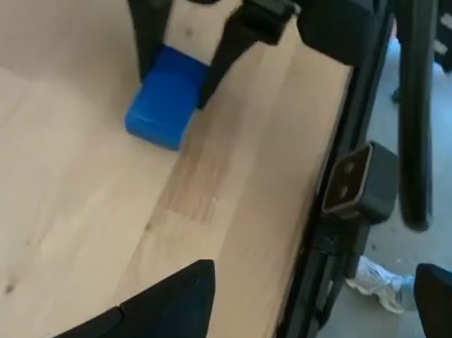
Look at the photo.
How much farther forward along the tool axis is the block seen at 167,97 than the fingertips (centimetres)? 15.1 centimetres
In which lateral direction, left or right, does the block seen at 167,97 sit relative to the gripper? Left
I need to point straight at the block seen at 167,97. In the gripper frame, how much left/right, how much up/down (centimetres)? 8.0 centimetres to the left, then 4.1 centimetres up
